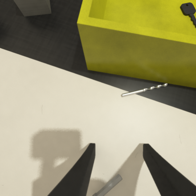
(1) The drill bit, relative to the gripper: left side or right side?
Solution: right
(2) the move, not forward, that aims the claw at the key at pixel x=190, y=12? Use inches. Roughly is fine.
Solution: 4 right and 7 up
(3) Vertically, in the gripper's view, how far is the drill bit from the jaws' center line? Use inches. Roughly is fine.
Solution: 3 up
